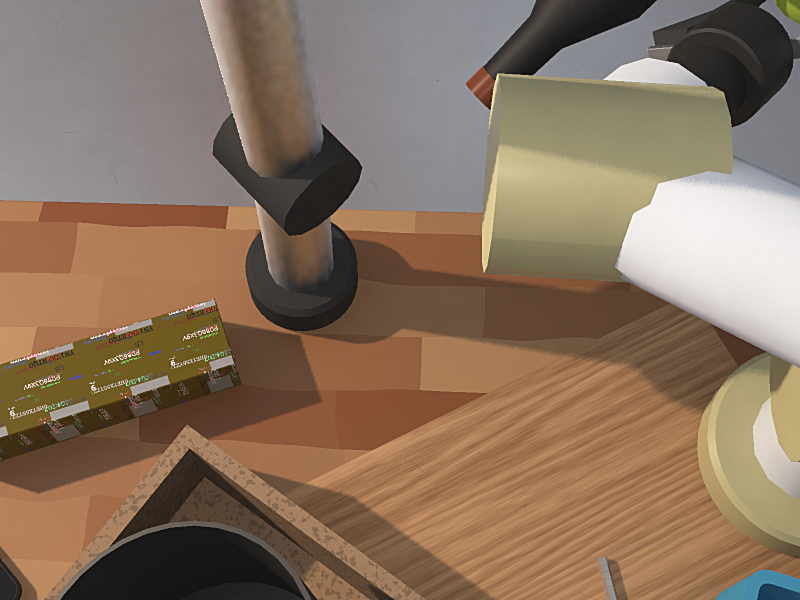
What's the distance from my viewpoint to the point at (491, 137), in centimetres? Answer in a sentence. The z-distance from the camera to the point at (491, 137) is 64.1 cm.
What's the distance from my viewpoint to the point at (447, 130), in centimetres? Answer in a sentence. In camera coordinates, the point at (447, 130) has a depth of 159.5 cm.
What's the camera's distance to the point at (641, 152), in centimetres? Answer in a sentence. The distance between the lens and the point at (641, 152) is 57.9 cm.
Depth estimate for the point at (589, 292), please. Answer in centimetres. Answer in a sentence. The depth at the point at (589, 292) is 86.2 cm.
